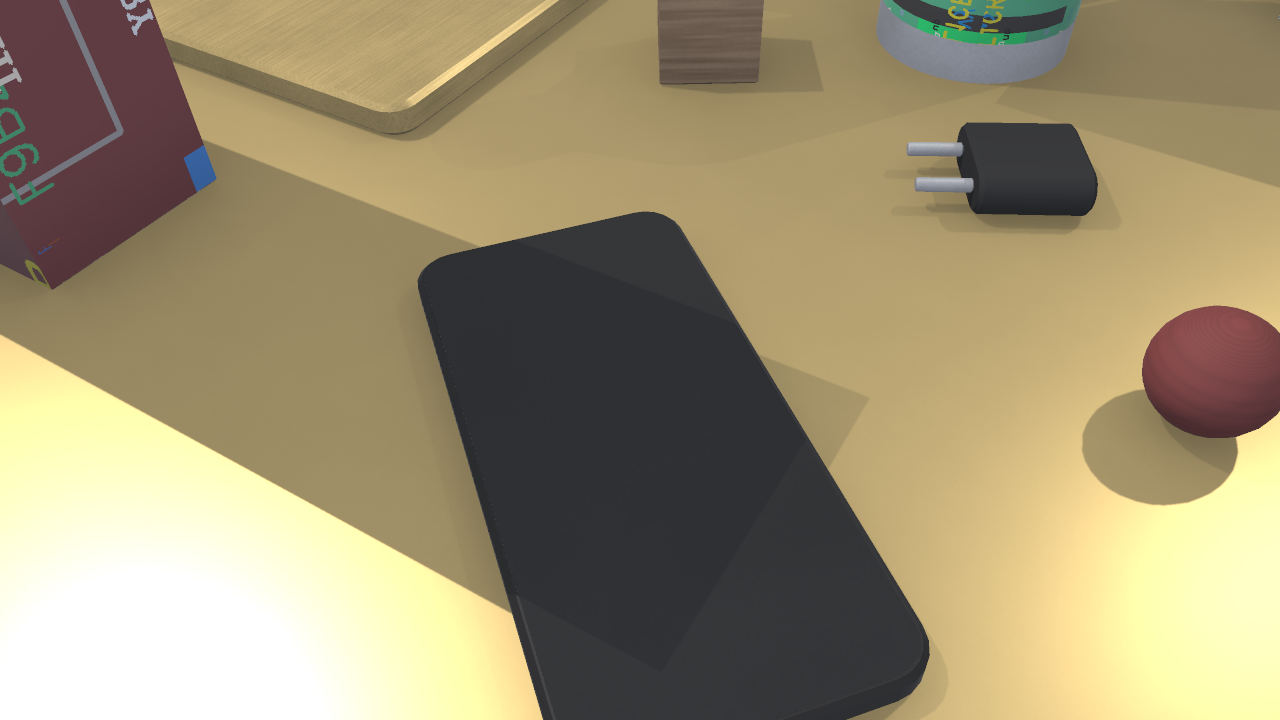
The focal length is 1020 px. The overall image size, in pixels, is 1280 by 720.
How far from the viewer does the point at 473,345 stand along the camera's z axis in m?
0.261

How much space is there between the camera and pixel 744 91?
1.186 ft

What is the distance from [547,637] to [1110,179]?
0.763ft

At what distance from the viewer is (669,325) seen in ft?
0.870

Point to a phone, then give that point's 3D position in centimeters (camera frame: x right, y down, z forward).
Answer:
(656,490), at (0.4, 2.9, 22.8)

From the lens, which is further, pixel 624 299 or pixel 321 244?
pixel 321 244

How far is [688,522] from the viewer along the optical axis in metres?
0.221

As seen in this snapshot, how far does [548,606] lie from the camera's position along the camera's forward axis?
0.207 m

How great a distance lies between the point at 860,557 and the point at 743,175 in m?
0.151

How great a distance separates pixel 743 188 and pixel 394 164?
0.114 metres

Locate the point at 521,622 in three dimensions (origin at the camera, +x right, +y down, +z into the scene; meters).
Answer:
(-0.024, 0.053, 0.206)

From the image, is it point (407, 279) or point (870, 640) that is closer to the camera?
point (870, 640)

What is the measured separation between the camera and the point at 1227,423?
0.230 meters

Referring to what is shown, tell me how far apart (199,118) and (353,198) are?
3.14 inches

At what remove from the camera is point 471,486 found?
24.0cm

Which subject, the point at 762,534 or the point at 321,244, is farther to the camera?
the point at 321,244

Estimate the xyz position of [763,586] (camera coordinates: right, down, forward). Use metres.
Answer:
(0.025, 0.047, 0.210)

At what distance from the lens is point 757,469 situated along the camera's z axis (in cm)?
23.1
